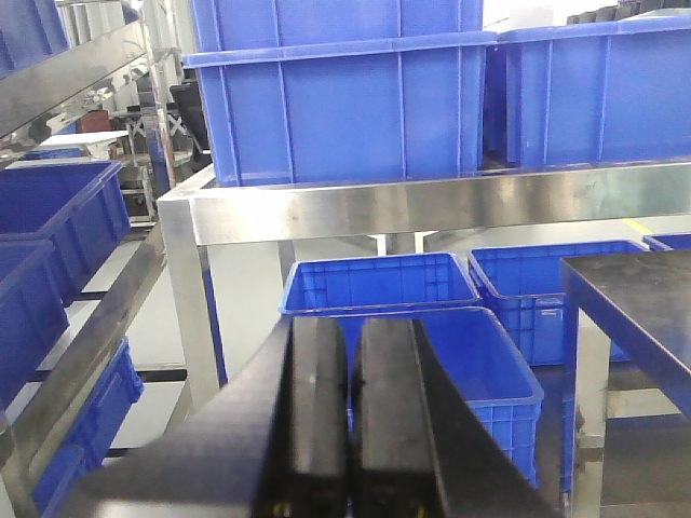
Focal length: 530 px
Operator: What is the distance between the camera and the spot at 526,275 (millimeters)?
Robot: 1382
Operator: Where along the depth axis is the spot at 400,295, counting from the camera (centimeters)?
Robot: 138
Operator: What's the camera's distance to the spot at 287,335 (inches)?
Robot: 4
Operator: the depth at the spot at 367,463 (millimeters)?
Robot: 73
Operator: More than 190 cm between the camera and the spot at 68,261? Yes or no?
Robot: No
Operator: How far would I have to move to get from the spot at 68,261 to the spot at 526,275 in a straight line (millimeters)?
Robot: 1065
